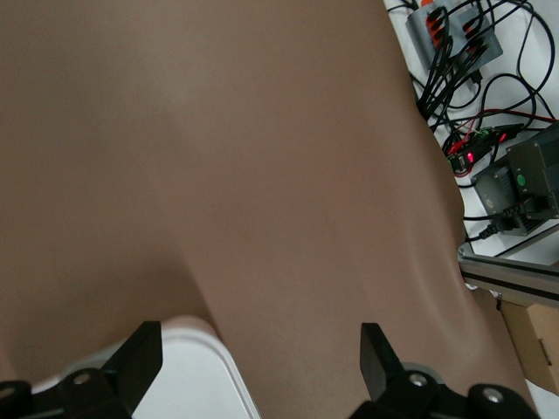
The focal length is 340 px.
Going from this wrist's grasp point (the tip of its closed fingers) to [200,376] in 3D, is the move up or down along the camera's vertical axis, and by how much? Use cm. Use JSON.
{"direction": "down", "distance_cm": 10.4}

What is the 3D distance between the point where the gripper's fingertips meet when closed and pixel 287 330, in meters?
0.371

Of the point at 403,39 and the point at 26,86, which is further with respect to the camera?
the point at 403,39

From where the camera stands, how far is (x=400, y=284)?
21.84 inches

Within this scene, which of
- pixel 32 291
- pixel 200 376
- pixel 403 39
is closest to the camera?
pixel 200 376

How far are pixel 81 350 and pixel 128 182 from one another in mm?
239

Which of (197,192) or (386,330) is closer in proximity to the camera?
(197,192)

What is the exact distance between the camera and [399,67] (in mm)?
559

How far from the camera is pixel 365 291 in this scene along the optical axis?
0.542 metres

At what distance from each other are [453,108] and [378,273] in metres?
0.315

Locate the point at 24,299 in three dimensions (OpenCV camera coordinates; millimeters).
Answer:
(-342, 115, 444)

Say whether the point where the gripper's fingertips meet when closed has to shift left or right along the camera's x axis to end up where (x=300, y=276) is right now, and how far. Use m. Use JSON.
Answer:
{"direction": "right", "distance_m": 0.038}

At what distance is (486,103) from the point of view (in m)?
0.598

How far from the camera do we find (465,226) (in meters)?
0.582

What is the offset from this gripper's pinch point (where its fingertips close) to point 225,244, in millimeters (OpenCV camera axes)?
(-73, -16, 334)

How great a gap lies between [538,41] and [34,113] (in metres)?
0.839

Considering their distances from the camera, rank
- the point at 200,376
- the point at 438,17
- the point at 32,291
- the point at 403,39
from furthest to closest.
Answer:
1. the point at 403,39
2. the point at 438,17
3. the point at 32,291
4. the point at 200,376

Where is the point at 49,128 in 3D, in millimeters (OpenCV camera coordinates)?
(-313, -114, 451)

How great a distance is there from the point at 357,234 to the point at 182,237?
0.268 m

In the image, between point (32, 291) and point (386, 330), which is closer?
point (32, 291)

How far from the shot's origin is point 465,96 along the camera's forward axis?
1.921 ft

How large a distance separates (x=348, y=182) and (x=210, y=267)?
24.9 centimetres

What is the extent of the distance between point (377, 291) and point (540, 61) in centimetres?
52.2

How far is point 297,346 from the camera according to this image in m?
0.519

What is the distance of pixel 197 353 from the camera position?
340 mm

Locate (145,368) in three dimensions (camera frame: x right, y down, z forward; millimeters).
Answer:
(-55, 62, 134)

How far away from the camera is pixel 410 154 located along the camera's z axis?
1.839 feet
